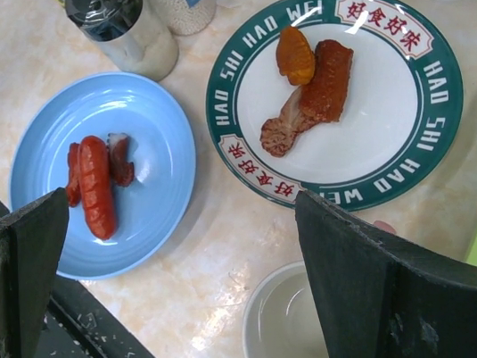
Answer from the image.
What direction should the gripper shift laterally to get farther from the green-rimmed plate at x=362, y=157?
left
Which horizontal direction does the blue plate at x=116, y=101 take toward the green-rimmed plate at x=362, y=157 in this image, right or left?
right
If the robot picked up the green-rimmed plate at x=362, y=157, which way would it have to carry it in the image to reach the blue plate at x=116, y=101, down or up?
up
